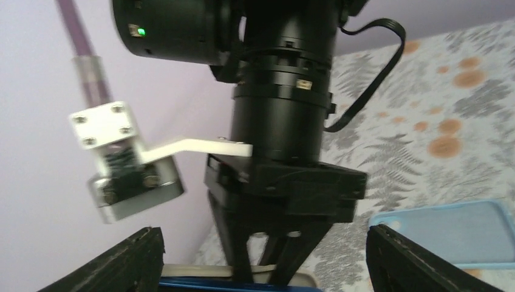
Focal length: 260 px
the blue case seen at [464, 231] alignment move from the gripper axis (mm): right by 243 and down by 154
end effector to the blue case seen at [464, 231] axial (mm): 171
